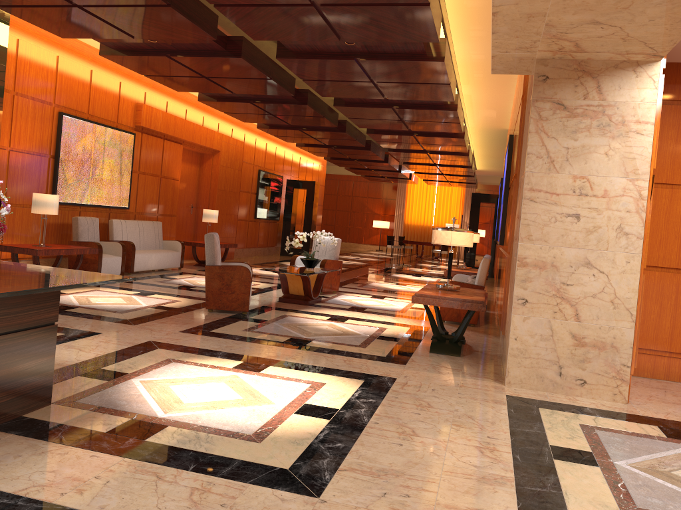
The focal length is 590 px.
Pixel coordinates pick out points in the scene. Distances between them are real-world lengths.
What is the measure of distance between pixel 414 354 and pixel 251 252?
1207 centimetres

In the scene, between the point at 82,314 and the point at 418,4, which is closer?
the point at 418,4

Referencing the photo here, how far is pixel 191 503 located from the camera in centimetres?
249

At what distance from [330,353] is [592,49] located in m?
3.41

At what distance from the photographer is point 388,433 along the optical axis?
139 inches

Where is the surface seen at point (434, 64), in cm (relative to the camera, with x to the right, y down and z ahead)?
(116, -206, 725)

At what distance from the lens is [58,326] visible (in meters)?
5.67

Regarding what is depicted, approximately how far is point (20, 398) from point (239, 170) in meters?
12.7

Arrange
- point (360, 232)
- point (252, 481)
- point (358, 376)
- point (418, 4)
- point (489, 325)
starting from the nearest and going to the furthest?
point (252, 481), point (358, 376), point (418, 4), point (489, 325), point (360, 232)

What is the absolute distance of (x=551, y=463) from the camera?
3285 mm

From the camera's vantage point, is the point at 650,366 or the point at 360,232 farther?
the point at 360,232

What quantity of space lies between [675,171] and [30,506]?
5753mm

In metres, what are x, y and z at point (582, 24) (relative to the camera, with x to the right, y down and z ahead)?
(1.66, -1.41, 4.03)

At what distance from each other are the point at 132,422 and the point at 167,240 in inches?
385

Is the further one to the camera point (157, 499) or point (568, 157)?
point (568, 157)

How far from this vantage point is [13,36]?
27.2ft

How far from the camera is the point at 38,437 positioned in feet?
9.92

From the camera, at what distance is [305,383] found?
4459 millimetres

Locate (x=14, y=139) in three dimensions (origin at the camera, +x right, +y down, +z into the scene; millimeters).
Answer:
(-4686, -1328, 8465)

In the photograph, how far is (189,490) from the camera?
2596 millimetres

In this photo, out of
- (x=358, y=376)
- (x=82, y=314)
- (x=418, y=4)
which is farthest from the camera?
(x=82, y=314)

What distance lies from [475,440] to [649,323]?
3.04 meters

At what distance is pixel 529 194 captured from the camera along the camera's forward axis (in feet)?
16.0
